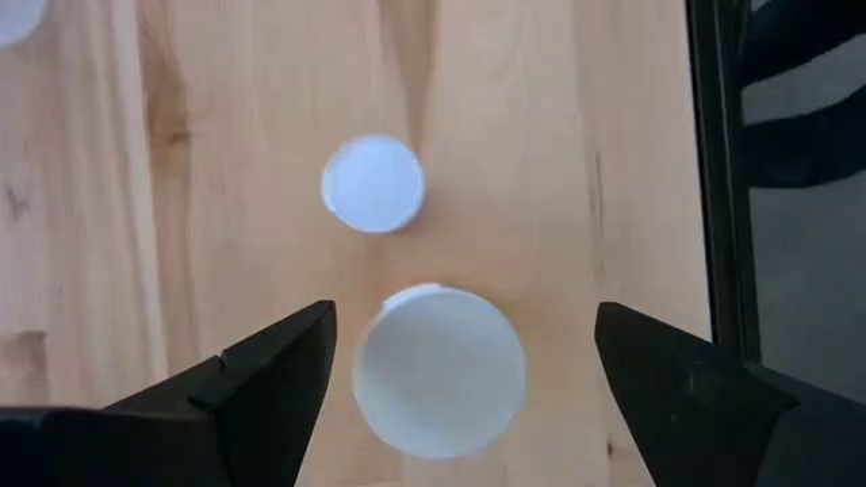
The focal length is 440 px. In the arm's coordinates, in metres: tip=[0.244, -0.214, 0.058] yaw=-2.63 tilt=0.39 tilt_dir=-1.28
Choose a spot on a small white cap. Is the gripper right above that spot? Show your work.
Small white cap: pixel (372, 183)
Where the gripper would land: (466, 315)
Offset right in the image ≈ -0.026 m
Offset up in the image ≈ 0.037 m
Image right, in the arm's axes = (cos(yaw), sin(yaw)) = (cos(-2.63), sin(-2.63)) = (-0.872, -0.490)
Image up, in the arm's axes = (-sin(yaw), cos(yaw)) = (0.490, -0.872)
Move = offset right × image right + offset up × image up = -0.026 × (-0.872, -0.490) + 0.037 × (0.490, -0.872) = (0.041, -0.020) m
New position = tip + move = (0.244, -0.214) + (0.041, -0.020) = (0.285, -0.234) m
Distance to move = √(0.041² + (-0.020)²) = 0.046 m
Lined up (within 0.02 m)? 0.046 ≥ 0.02, so no
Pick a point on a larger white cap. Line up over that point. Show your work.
Larger white cap: pixel (440, 368)
Where the gripper would land: (466, 315)
Offset right in the image ≈ -0.007 m
Offset up in the image ≈ -0.015 m
Image right, in the arm's axes = (cos(yaw), sin(yaw)) = (cos(-2.63), sin(-2.63)) = (-0.872, -0.490)
Image up, in the arm's axes = (-sin(yaw), cos(yaw)) = (0.490, -0.872)
Move = offset right × image right + offset up × image up = -0.007 × (-0.872, -0.490) + (-0.015) × (0.490, -0.872) = (-0.001, 0.017) m
New position = tip + move = (0.244, -0.214) + (-0.001, 0.017) = (0.243, -0.197) m
Distance to move = √((-0.001)² + 0.017²) = 0.017 m
Lined up already (within 0.02 m)? 0.017 < 0.02, so yes
